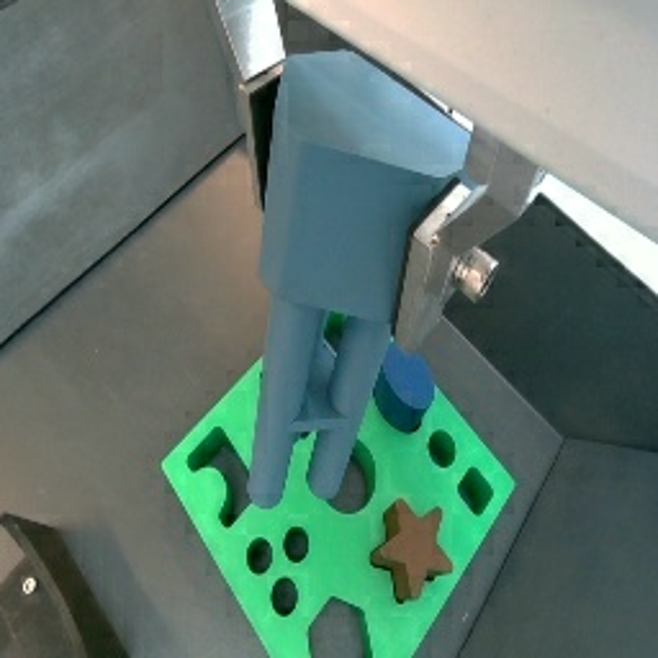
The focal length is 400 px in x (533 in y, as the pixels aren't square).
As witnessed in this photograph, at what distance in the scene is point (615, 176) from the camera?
0.204 ft

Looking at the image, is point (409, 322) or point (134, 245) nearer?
point (409, 322)

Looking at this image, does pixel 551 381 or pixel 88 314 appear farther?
pixel 88 314

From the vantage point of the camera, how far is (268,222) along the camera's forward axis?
0.440 feet

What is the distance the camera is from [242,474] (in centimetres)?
40.4

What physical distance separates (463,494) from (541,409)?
12.3 cm

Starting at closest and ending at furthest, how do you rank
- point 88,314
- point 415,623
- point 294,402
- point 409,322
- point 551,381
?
point 409,322, point 294,402, point 415,623, point 551,381, point 88,314

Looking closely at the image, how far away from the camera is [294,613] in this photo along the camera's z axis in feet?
1.061

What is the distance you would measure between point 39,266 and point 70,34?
0.199 meters

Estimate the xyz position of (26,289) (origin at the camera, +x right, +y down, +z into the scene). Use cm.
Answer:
(-32.8, -3.3, 44.3)

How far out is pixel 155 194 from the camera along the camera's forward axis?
50.7cm

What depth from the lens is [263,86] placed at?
14.0 centimetres

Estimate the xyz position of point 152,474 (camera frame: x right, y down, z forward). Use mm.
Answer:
(-170, 110, 404)

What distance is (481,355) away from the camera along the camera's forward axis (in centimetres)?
46.7

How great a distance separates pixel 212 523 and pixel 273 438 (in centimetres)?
20.2

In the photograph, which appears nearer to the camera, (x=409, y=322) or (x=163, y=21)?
(x=409, y=322)

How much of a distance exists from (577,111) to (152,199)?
0.520 m

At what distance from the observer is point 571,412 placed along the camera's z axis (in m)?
0.419

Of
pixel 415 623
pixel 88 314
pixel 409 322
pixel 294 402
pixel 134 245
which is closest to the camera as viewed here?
pixel 409 322

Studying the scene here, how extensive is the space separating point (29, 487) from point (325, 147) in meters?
0.430

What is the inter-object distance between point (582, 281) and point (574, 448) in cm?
14.1

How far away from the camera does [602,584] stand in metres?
0.330

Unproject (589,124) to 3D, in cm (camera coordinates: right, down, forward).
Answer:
(4.1, -2.4, 6.1)
